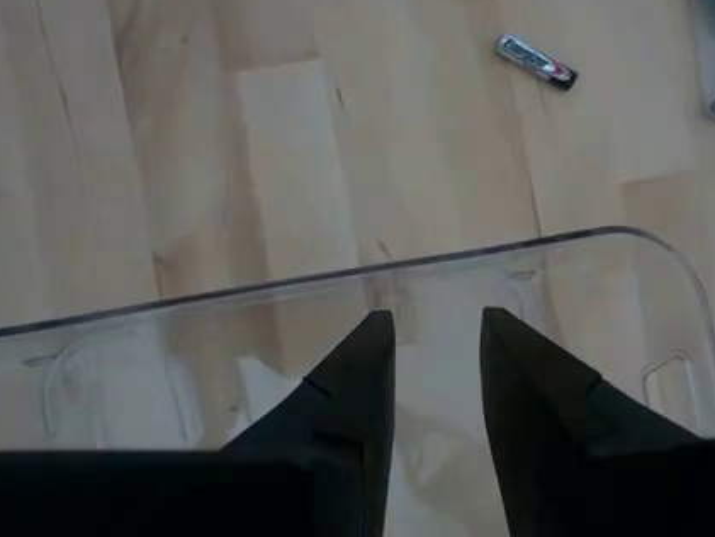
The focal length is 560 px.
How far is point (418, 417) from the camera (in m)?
0.26
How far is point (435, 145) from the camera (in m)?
0.27
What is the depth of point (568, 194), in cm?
27.8
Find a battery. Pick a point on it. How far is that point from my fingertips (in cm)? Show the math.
Where the fingertips would meet: at (428, 328), depth ≈ 10.9 cm
Battery: at (517, 51), depth ≈ 27.1 cm
Ahead = object depth - fingertip depth = 27.1 - 10.9 = 16.2 cm
Right of the fingertips ≈ 5.9 cm
Down from the fingertips ≈ -10.8 cm
Straight-line distance = sqrt(ahead^2 + right^2 + down^2) = sqrt(16.2^2 + 5.9^2 + (-10.8)^2) = 20.3 cm
